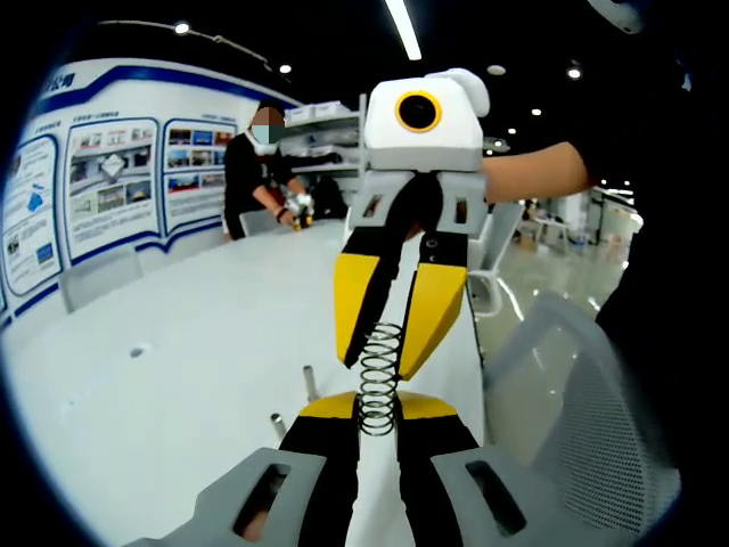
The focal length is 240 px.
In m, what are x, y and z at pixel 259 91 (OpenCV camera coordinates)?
(-1.371, -2.307, 2.063)

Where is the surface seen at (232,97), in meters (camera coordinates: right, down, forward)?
(-1.519, -2.007, 1.767)

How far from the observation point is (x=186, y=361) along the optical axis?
1.018ft

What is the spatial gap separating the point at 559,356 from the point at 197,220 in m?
2.619

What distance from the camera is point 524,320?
298 millimetres

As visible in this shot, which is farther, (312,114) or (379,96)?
(312,114)

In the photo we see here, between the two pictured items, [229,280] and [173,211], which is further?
[173,211]

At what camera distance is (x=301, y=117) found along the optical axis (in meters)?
2.164

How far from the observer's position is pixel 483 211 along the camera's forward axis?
11.8cm

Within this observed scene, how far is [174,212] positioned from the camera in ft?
5.221

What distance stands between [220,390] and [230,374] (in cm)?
3.7

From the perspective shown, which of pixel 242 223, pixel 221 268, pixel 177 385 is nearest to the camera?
pixel 177 385

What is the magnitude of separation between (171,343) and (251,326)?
18.2 cm

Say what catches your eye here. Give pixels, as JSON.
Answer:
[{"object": "spring", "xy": [378, 377]}]

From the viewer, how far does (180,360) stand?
0.308 m

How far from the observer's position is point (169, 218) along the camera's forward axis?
1546 millimetres

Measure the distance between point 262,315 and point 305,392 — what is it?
0.817 ft

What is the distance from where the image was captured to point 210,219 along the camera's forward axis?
2020 mm
